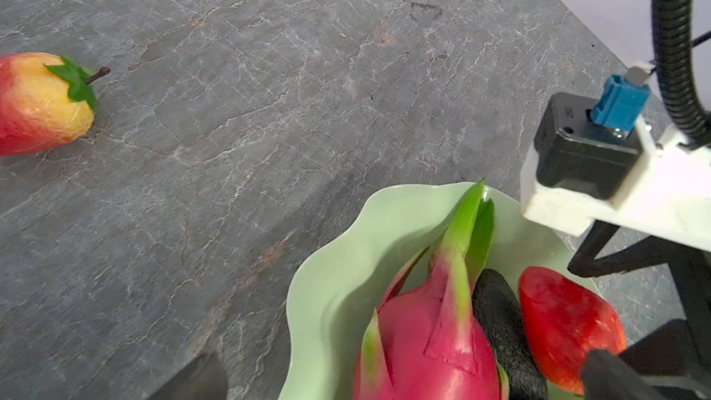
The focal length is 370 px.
The gap between the jaw tips and the red strawberry is about 0.170 metres.
The magenta dragon fruit is located 0.101 metres from the end effector's fingertips.
The lateral correction needed for the pale green fruit bowl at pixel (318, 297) is to the left.
